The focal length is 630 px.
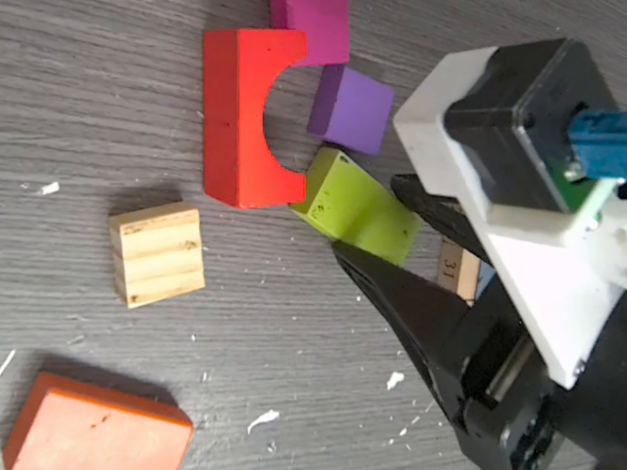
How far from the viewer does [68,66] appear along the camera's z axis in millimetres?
206

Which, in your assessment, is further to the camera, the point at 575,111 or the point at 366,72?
the point at 366,72

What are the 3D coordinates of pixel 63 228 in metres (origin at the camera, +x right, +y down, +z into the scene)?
(-0.088, -0.003, 0.218)

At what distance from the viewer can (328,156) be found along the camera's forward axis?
0.266m

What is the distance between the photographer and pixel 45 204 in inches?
8.37

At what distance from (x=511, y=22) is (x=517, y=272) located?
20.0 centimetres

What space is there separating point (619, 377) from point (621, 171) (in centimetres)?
8.0

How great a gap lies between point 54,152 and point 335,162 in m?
0.112

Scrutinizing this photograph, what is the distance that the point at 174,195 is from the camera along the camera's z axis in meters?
0.240

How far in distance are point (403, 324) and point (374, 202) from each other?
7.0cm

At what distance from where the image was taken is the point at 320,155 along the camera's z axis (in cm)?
26.9

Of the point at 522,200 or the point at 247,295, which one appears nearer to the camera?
the point at 522,200

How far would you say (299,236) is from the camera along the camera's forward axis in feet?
0.915

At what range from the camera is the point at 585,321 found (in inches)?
7.53

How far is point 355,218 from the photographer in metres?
0.280

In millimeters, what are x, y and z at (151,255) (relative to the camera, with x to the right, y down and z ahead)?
(-58, 5, 225)

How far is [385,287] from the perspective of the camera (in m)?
0.241

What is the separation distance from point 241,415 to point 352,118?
0.417 ft

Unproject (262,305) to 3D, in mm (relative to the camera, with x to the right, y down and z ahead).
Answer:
(-22, 26, 275)

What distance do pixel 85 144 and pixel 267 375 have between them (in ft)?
0.411
